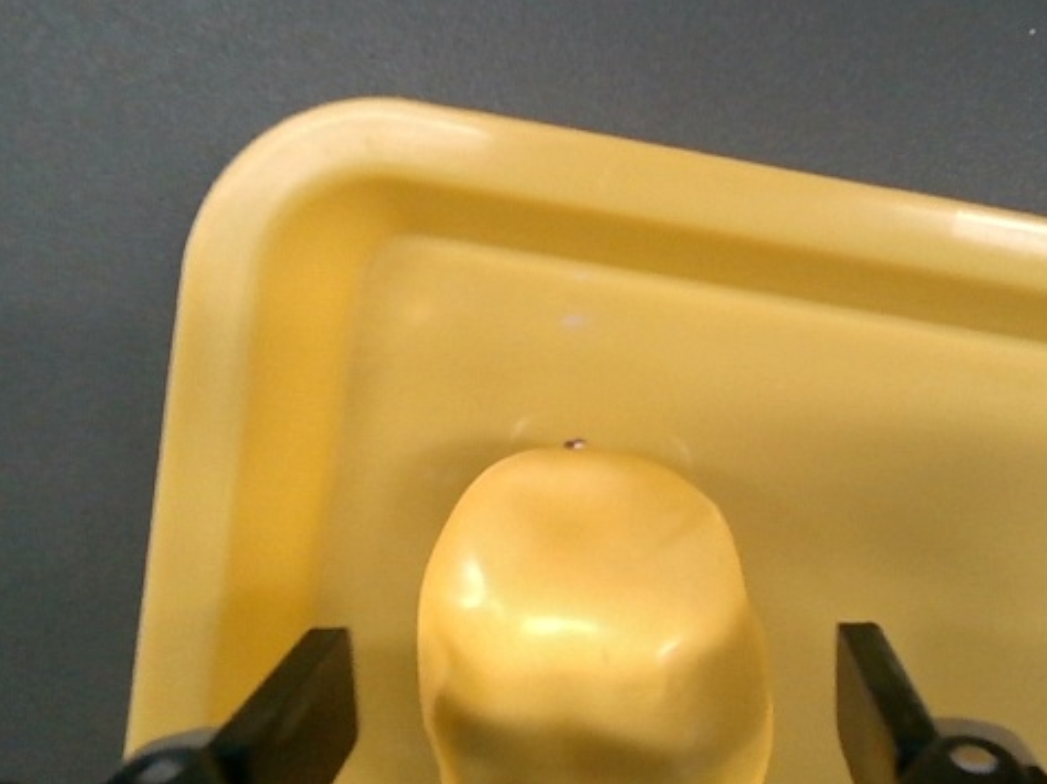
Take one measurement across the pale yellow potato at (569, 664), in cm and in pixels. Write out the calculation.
Physical size ≈ 6.6 cm
Endpoints: (418, 664), (767, 664)
Apparent size = 767 − 418 = 349 px
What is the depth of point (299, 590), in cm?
18.8
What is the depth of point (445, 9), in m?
0.188
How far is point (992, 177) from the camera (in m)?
0.199
